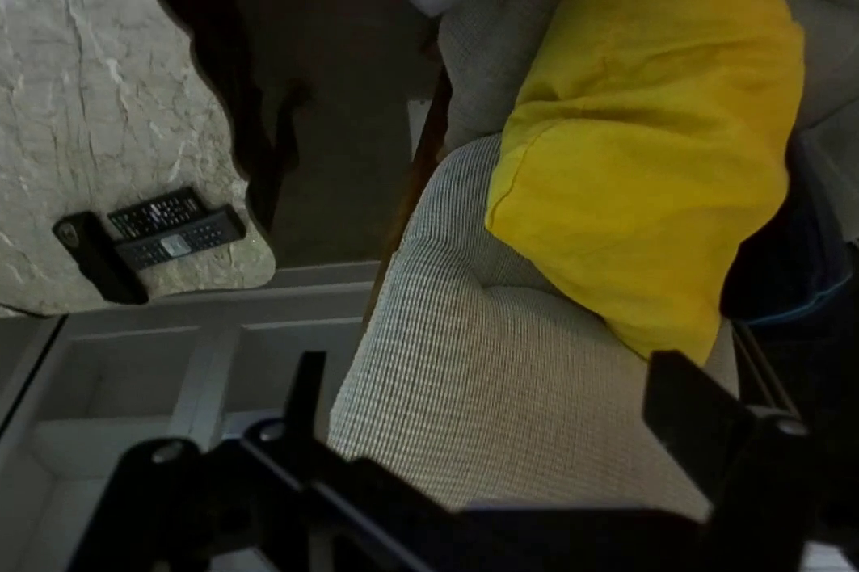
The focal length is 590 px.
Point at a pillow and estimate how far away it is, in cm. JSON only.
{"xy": [650, 178], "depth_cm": 45.5}
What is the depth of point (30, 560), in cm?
124.3
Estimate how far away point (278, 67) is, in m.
1.113
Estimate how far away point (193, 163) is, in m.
0.706
